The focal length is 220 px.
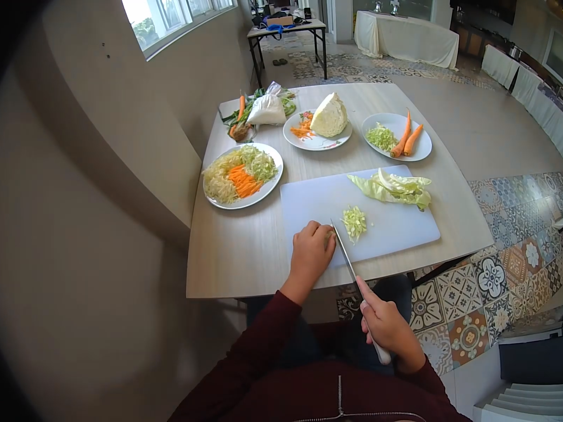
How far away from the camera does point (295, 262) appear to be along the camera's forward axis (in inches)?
16.03

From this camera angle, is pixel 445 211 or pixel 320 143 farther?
pixel 320 143

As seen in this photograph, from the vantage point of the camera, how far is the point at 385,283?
2.046 ft

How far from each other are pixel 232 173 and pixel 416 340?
1.843ft

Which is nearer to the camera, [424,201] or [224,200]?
[424,201]

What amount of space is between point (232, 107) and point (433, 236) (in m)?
0.827

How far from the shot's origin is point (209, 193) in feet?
1.819

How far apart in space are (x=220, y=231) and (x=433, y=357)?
46.79 inches

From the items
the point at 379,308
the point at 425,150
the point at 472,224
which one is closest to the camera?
the point at 379,308

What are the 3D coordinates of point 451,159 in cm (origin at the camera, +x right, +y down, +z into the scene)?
(51.6, -16.5, 49.9)

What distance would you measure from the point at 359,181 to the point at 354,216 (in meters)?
0.096

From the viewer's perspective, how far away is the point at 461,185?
44.8cm

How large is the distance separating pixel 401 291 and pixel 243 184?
0.576m

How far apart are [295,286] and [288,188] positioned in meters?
0.247

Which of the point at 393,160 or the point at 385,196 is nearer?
the point at 385,196

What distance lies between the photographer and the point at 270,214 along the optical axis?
51.9 cm

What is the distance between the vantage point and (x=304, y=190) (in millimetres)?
525

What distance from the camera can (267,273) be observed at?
448mm

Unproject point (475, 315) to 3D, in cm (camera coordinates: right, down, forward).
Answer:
(111.3, 61.8, 76.6)

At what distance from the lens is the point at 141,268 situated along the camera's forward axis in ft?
1.589

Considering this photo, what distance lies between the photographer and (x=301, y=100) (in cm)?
76.5

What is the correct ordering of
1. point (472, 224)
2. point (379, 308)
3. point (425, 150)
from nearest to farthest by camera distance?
point (379, 308) < point (472, 224) < point (425, 150)

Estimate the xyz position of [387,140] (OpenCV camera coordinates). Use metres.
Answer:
(0.289, -0.200, 0.527)
